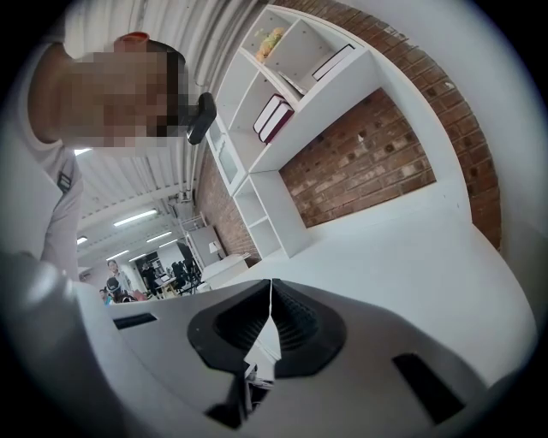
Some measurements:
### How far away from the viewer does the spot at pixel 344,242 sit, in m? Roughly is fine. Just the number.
0.5

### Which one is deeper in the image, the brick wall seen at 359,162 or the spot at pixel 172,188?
spot at pixel 172,188

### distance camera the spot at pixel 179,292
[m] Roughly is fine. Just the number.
3.3

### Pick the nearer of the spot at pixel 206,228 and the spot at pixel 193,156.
spot at pixel 193,156

